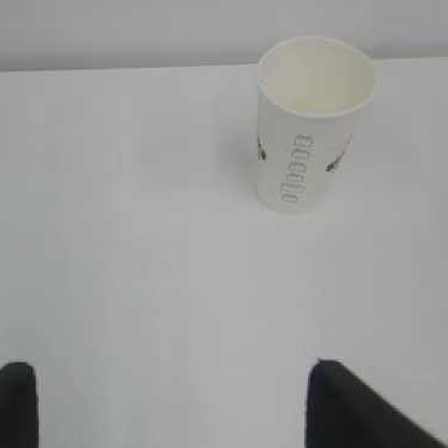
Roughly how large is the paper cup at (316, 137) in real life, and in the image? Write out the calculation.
Real span ≈ 12.8 cm
Edge pixels: (316, 38), (316, 204)
Apparent span = 204 − 38 = 166 px
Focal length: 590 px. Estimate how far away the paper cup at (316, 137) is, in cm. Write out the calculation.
Depth = focal length × real span ÷ apparent span = 590 × 12.8 ÷ 166 = 45.5 cm
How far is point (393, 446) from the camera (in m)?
0.084
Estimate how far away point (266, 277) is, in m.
0.458
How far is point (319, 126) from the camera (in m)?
0.403
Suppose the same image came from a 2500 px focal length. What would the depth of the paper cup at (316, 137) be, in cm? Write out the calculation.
Depth = focal length × real span ÷ apparent span = 2500 × 12.8 ÷ 166 = 192.8 cm
